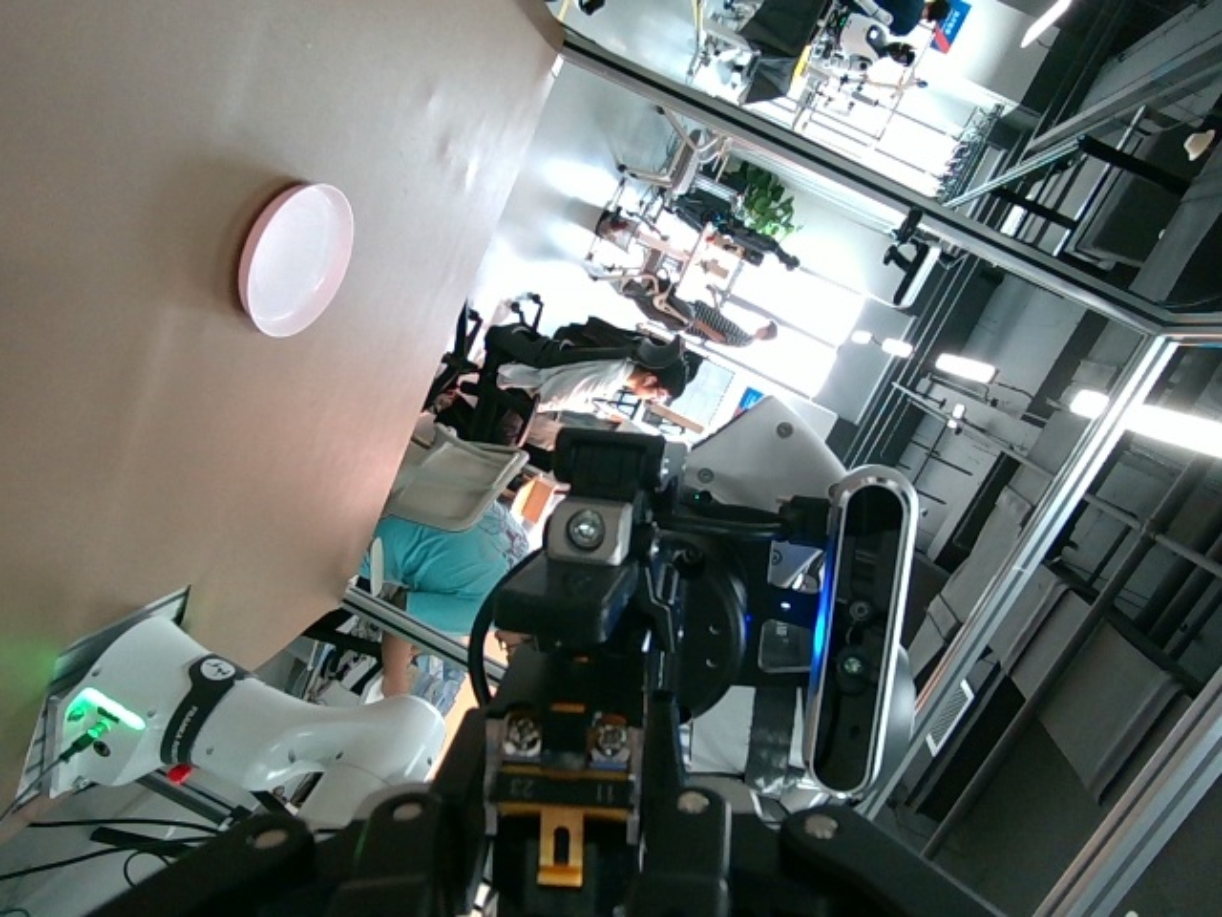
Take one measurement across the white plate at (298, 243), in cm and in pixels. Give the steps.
True size ≈ 18.2 cm
Opposite edges: (269, 335), (320, 184)
Size in the image = sqrt((320 - 269)^2 + (335 - 184)^2) = 159 px
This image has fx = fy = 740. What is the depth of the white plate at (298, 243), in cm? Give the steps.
Depth = focal length * true size / size in the image = 740 * 18.2 / 159 = 84.7 cm
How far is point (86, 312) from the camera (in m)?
0.620
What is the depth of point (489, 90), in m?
1.147
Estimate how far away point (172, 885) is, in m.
0.098
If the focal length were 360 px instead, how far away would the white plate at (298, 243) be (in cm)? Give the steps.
Depth = focal length * true size / size in the image = 360 * 18.2 / 159 = 41.2 cm
